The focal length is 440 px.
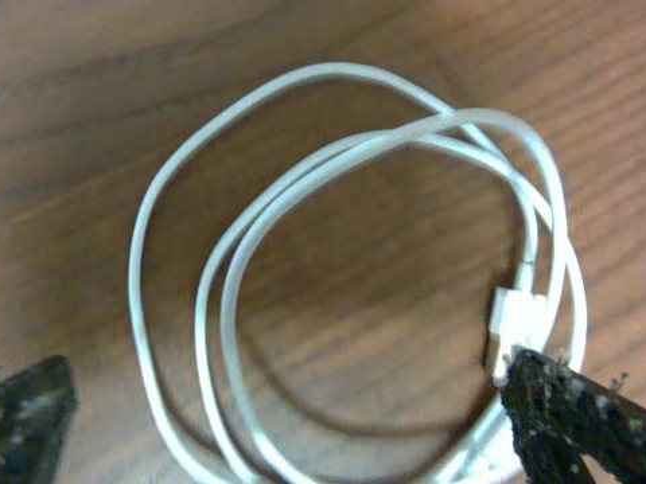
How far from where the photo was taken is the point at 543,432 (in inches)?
3.45

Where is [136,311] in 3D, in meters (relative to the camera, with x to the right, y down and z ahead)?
(-0.049, 0.018, 0.111)

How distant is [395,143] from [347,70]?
0.025 m

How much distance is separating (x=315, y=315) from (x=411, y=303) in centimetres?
2.8

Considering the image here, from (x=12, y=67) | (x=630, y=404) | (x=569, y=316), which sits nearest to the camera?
(x=630, y=404)

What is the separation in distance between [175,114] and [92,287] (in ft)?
0.170

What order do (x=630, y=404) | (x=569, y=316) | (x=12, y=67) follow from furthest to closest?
(x=569, y=316) > (x=12, y=67) > (x=630, y=404)

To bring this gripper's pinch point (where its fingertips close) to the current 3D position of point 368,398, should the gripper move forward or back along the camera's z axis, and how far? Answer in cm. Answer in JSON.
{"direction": "forward", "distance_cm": 3.1}

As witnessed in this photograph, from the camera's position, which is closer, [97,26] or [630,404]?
[630,404]

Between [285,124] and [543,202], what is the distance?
78mm

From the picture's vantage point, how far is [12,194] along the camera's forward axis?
0.354ft

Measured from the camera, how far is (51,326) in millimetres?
109

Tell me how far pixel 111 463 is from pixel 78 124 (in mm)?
92

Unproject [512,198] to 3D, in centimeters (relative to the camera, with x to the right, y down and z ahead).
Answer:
(5.6, -1.3, 13.5)

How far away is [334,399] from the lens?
0.406 ft

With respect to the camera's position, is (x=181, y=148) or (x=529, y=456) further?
(x=181, y=148)

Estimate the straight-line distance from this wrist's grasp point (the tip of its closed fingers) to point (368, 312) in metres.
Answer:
0.041

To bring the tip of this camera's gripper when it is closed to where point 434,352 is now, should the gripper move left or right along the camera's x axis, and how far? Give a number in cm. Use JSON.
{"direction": "right", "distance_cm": 4.1}

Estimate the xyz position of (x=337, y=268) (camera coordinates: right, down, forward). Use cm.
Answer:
(0.4, 0.7, 12.4)

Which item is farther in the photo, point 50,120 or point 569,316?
point 569,316

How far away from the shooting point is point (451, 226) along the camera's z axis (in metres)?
0.131

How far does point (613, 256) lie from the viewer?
5.55 inches

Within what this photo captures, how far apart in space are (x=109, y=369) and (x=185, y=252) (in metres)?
0.037

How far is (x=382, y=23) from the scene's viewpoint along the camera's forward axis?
12.8 cm

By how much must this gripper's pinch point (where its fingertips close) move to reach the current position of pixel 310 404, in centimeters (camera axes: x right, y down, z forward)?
(0.6, 1.1, 2.8)

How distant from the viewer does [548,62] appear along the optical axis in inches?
5.43

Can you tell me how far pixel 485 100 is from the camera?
134 mm
